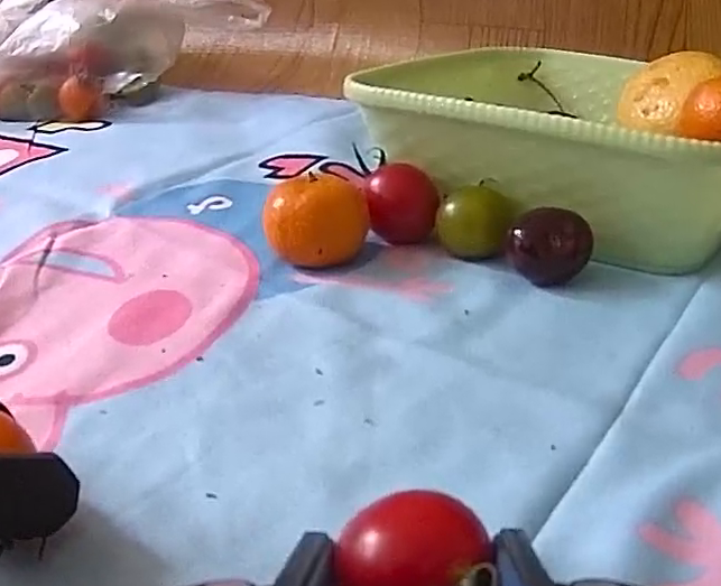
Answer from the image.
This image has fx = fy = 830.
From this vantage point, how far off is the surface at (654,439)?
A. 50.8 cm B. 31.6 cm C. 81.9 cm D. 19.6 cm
D
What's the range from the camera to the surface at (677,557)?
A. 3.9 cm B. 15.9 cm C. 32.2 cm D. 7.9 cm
B
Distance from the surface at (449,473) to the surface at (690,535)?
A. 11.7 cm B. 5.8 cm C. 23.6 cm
B
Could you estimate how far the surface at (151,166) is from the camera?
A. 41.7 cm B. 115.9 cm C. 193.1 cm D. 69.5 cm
A
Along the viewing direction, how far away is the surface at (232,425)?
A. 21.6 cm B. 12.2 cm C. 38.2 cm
A
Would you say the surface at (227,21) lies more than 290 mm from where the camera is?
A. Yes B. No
A
